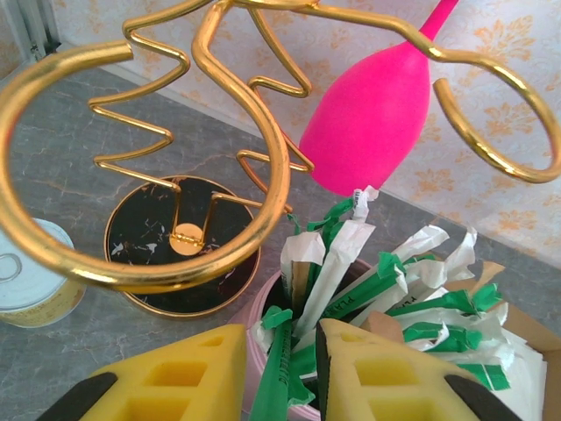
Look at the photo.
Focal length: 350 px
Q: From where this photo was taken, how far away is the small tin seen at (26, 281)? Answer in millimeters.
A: 256 millimeters
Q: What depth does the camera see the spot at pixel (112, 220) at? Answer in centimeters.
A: 33.9 centimeters
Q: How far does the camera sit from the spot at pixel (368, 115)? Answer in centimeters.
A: 22.6 centimeters
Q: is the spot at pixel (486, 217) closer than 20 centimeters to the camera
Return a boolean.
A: false
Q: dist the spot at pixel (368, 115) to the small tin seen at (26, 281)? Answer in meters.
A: 0.275 meters
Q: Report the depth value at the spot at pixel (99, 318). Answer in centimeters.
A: 31.2 centimeters
